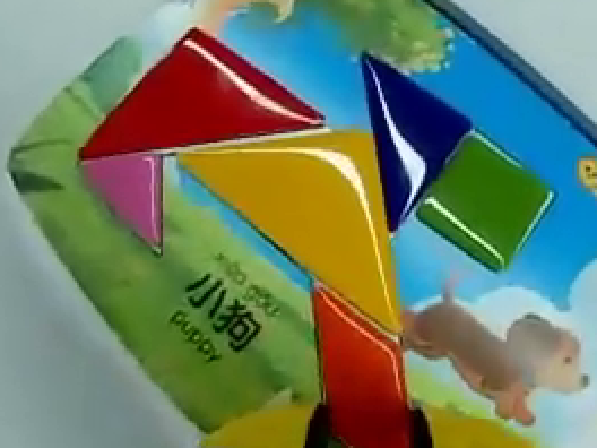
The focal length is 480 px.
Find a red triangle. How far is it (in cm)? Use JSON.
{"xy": [202, 98], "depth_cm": 14.0}
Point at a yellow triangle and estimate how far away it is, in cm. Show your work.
Position in the image: (306, 188)
Opposite edges: (281, 250), (372, 141)
Size in pixels = sqrt((372 - 281)**2 + (250 - 141)**2) = 142 px
Actual size ~ 4.0 cm
Distance = focal length * actual size / size in pixels = 480 * 4.0 / 142 = 13.5 cm
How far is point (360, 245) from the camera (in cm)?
12.9
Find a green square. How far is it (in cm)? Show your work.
Position in the image: (487, 200)
Opposite edges: (440, 172), (528, 233)
Size in pixels = sqrt((528 - 440)**2 + (233 - 172)**2) = 107 px
Actual size ~ 3.1 cm
Distance = focal length * actual size / size in pixels = 480 * 3.1 / 107 = 13.9 cm
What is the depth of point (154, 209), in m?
0.13
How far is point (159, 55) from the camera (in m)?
0.14
